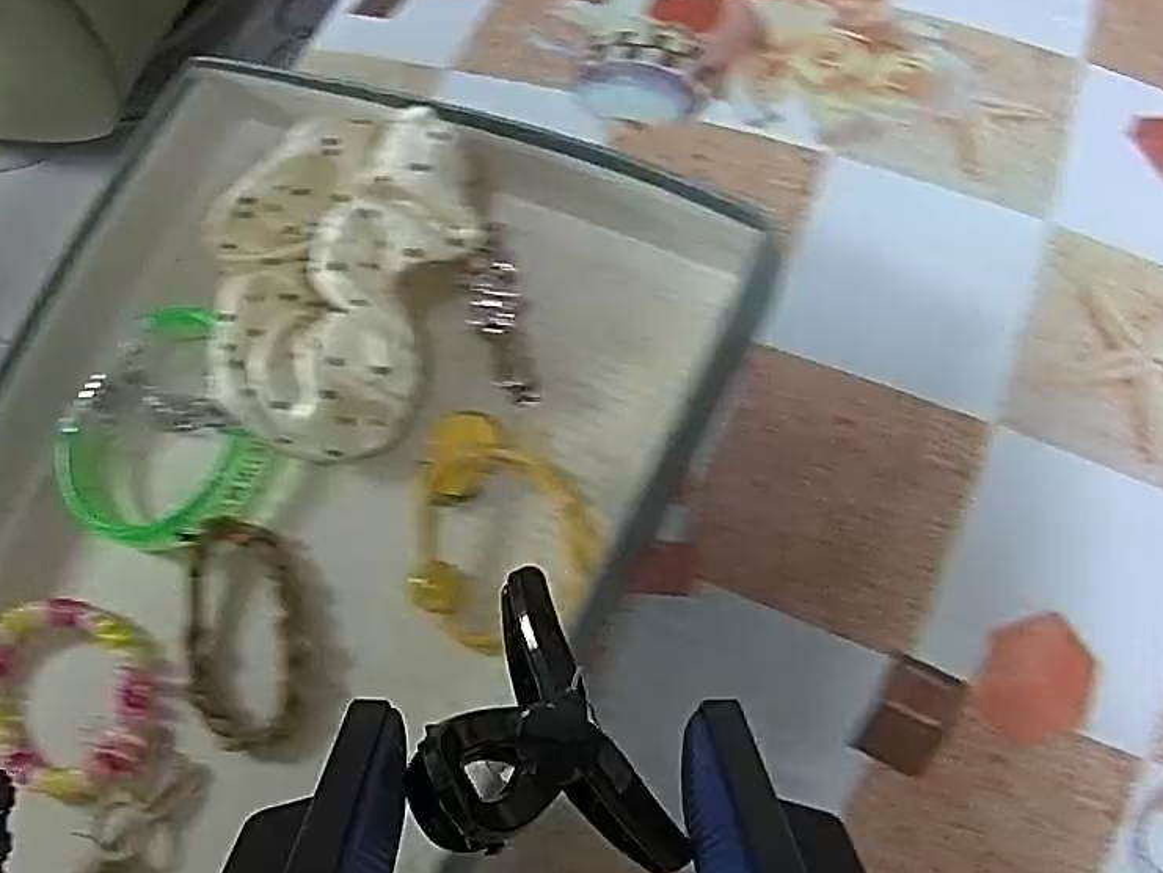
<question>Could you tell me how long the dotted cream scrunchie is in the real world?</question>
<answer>9.1 cm</answer>
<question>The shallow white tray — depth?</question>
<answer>26.1 cm</answer>
